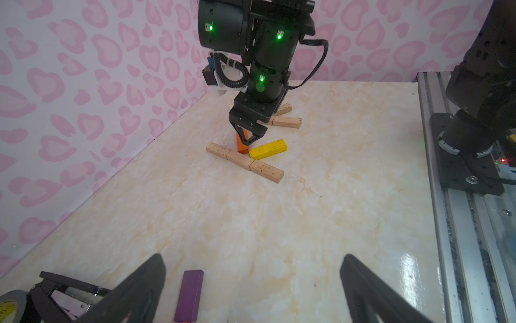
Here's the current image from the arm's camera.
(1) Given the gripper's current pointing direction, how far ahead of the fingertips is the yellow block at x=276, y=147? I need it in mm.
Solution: 341 mm.
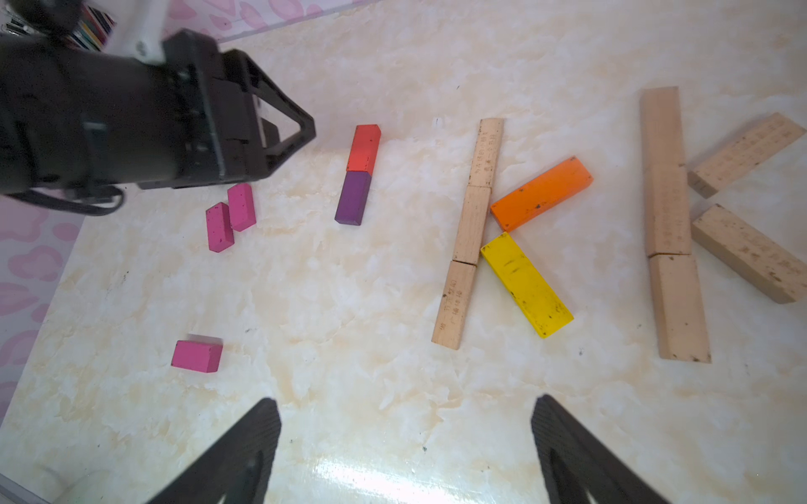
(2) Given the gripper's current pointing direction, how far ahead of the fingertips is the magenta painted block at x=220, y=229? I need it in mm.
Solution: 290 mm.
